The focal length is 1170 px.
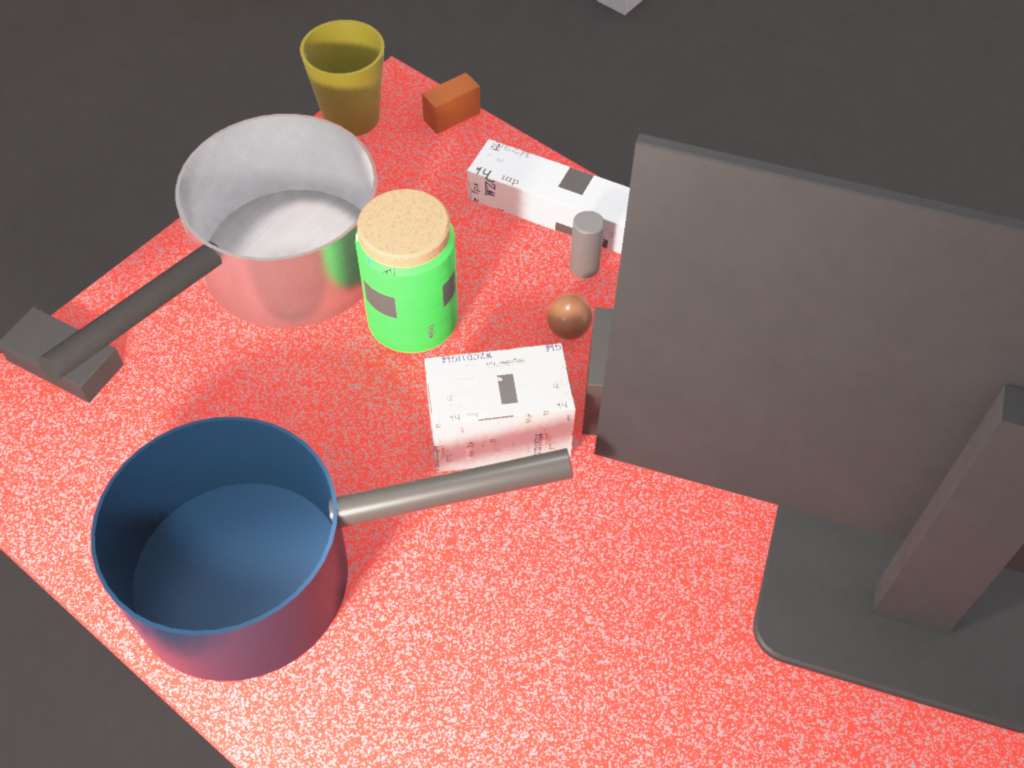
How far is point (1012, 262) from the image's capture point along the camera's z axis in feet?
1.920

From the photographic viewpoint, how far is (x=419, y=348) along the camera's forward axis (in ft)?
3.276

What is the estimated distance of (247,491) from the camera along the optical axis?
927mm

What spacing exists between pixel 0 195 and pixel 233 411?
56.33 inches

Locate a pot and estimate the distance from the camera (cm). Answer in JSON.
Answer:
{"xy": [259, 214], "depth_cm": 109.2}

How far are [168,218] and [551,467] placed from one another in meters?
1.519

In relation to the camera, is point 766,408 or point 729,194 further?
point 766,408

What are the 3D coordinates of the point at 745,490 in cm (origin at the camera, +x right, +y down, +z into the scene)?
(16.7, 7.6, 83.5)

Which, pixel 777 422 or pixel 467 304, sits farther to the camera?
pixel 467 304

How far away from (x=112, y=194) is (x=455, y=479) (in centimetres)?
157.6

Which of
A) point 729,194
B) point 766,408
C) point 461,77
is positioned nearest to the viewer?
point 729,194

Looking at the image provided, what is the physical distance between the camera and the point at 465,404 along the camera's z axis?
0.894 m

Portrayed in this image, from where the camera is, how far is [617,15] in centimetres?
246.1

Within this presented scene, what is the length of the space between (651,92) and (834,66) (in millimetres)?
388

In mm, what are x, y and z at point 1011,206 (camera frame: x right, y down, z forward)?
(929, -330, 2168)

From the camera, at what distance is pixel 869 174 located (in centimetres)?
221.0

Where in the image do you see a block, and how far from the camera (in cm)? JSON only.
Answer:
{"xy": [451, 103], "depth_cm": 113.9}

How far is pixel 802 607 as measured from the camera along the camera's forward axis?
0.870 metres

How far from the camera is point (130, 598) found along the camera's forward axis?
34.14 inches
